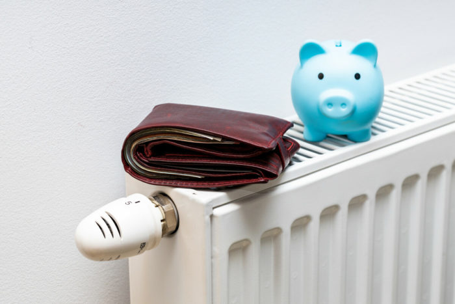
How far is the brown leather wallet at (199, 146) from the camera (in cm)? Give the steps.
Edge pixels: (124, 139), (293, 156)
Real span: about 14.6 cm
Span in the image = sqrt((293 - 124)^2 + (156 - 139)^2) = 170 px
Focal length: about 1240 px
Distance from the camera = focal length * real span / span in the image = 1240 * 14.6 / 170 = 106.5 cm
